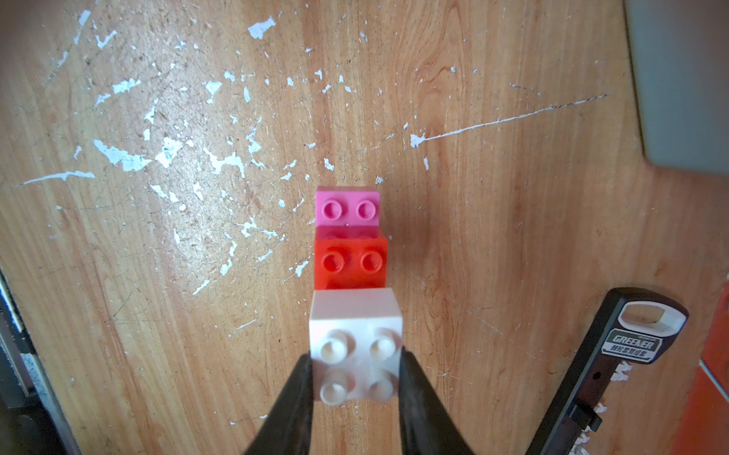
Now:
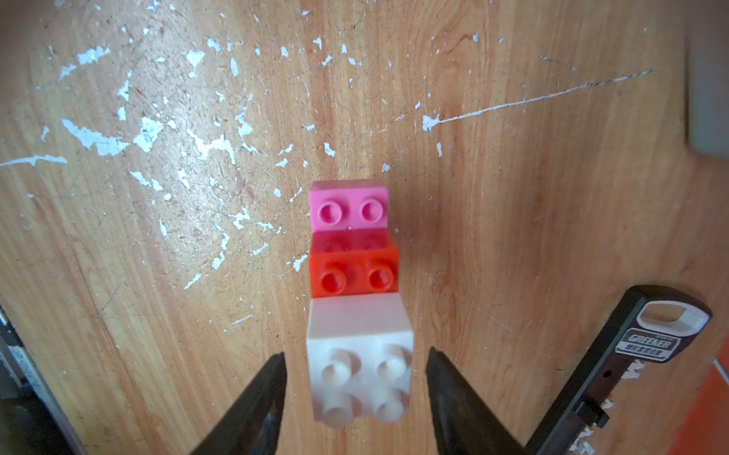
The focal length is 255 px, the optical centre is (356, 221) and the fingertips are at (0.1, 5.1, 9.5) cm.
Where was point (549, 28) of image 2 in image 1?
[515, 60]
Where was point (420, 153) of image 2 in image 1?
[409, 167]
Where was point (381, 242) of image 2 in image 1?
[373, 235]
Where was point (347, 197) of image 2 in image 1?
[346, 198]
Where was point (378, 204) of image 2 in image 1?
[372, 205]
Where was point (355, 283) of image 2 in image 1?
[351, 266]
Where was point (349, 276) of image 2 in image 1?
[346, 259]
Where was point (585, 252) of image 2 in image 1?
[565, 256]
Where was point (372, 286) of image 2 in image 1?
[365, 268]
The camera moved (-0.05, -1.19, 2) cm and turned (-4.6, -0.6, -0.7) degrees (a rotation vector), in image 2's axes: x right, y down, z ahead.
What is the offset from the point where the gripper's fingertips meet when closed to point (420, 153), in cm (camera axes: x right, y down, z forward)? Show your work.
In image 1: (409, 167)
Lens distortion: small
With the camera's turn undone = (409, 167) rotated by (4.6, 0.6, 0.7) degrees = (414, 146)
Parallax in y = 146 − 153 = -7 px, too small to triangulate
Depth ≈ 19.5 cm
Right of the camera ≈ 4.9 cm
Down from the camera ≈ -4.9 cm
Offset = (right, down, depth) − fingertips = (4.9, -4.9, 19.5) − (0.1, 5.1, 9.5) = (4.8, -10.0, 10.0) cm
Would closing now pinch that exact spot? no
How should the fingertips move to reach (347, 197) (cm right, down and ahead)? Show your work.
In image 1: (346, 198)
Lens distortion: small
With the camera's turn undone = (346, 198) rotated by (4.6, 0.6, 0.7) degrees = (349, 177)
Parallax in y = 177 − 197 = -20 px
Pixels from centre = 177 − 221 = -44 px
Depth = (focal length × move down − pixels from centre × move ahead) / parallax = (255 × (-1.19) − (-44) × 2) / (-20) = (-303.45 − (-88)) / (-20) = -215.45 / (-20) = 10.8 cm
Right of the camera = (x − centre x) × depth / focal length = (347 − 356) × 10.8 / 255 = -0.4 cm
Down from the camera = (y − centre y) × depth / focal length = (197 − 221) × 10.8 / 255 = -1.0 cm
Offset = (right, down, depth) − fingertips = (-0.4, -1.0, 10.8) − (0.1, 5.1, 9.5) = (-0.5, -6.1, 1.3) cm
Would closing now pinch that exact spot? no
